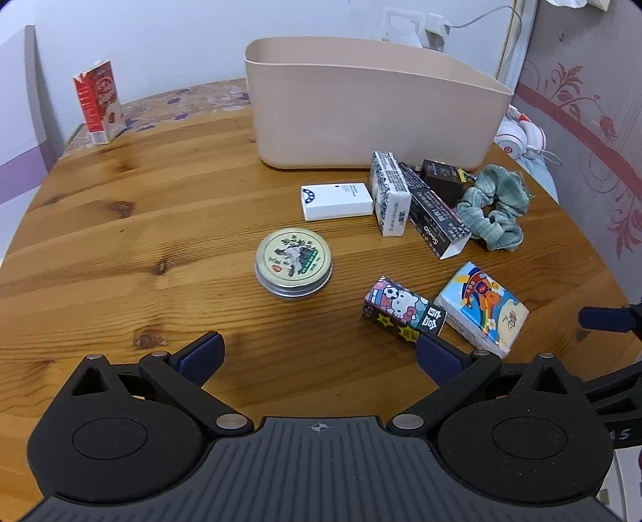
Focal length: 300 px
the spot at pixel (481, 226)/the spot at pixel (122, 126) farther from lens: the spot at pixel (122, 126)
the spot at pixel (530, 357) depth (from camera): 7.1 inches
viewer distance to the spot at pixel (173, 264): 8.7 inches
